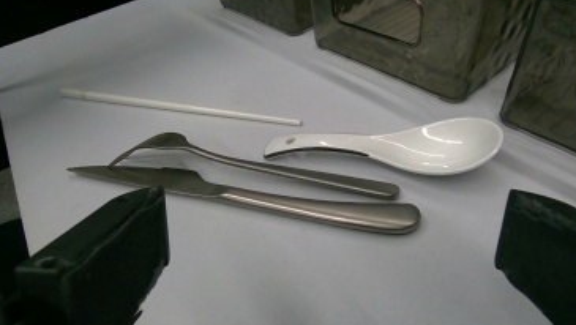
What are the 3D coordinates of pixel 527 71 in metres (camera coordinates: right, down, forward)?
(0.128, -0.048, 0.180)

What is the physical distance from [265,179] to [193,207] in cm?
4.6

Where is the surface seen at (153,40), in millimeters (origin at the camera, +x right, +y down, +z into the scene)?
(-153, -140, 398)

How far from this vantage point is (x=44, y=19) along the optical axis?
52.4cm

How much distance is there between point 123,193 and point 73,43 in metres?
0.31

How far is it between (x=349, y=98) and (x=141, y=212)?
0.670 feet

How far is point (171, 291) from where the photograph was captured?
0.17m

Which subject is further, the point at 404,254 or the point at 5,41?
the point at 5,41

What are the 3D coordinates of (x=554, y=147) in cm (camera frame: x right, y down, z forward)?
(14.9, -0.8, 18.7)

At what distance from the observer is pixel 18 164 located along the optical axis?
265mm

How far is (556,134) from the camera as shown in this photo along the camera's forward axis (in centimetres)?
18.3

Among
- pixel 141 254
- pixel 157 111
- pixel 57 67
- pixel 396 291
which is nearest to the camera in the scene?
pixel 141 254

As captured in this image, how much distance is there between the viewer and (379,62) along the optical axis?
0.860ft

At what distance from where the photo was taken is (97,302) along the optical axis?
0.06 m

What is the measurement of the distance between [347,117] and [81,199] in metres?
0.18

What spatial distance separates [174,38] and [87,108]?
0.13m

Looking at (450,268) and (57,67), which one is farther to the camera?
(57,67)

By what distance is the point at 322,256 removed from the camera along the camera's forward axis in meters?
0.17

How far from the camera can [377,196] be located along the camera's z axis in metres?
0.18

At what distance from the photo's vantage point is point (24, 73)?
0.39m

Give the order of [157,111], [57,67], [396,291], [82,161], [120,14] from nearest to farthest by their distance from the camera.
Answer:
[396,291]
[82,161]
[157,111]
[57,67]
[120,14]

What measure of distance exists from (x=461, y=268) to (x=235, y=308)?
102 mm

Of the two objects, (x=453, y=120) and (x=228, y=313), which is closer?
(x=228, y=313)
